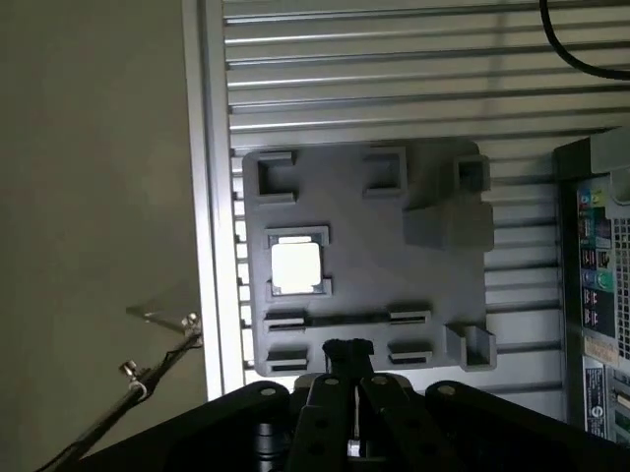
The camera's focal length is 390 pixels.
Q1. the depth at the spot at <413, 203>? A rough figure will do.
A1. about 0.4 meters

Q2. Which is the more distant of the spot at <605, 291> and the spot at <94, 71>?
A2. the spot at <94, 71>

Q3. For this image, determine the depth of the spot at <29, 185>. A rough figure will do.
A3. about 1.2 meters

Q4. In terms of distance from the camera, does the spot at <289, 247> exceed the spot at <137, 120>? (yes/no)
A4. no

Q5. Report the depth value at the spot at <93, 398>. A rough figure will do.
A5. about 1.2 meters

